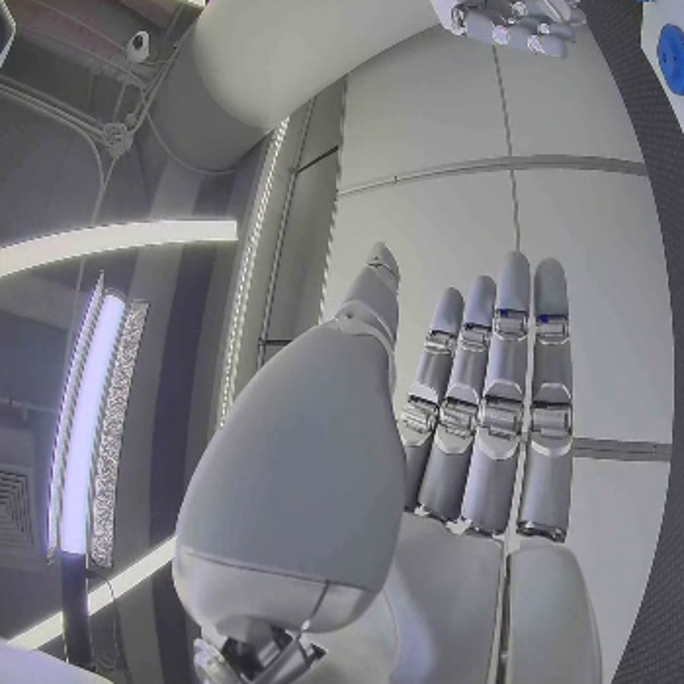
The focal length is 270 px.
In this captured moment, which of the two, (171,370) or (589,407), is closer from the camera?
(589,407)

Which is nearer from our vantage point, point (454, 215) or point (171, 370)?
point (454, 215)

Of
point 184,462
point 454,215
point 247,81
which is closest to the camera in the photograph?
point 454,215

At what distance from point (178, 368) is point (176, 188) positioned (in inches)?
46.52

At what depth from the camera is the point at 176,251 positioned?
192.2cm

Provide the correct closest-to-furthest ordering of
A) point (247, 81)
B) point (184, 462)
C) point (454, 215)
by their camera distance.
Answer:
point (454, 215) < point (247, 81) < point (184, 462)

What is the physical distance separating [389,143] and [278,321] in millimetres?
1338

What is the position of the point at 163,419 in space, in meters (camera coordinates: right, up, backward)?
(-1.374, -0.455, -1.752)

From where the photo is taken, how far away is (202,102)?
4.696ft

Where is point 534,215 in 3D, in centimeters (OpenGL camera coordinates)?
(68.2, 37.4, -75.6)

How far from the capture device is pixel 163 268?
6.136 feet

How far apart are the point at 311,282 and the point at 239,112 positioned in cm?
108.1

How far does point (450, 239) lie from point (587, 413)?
714 millimetres

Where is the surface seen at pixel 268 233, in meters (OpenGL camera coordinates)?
(-0.603, 0.706, -2.063)

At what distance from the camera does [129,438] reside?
1.587 m

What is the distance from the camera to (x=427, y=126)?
1031 millimetres

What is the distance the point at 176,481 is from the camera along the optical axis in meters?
1.764

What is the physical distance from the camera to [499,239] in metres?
0.838

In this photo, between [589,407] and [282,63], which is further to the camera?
[282,63]

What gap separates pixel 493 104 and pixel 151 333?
8.053 feet

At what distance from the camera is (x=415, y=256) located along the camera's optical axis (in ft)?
3.452

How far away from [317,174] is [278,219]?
0.443 meters

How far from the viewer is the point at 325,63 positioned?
1.118 metres
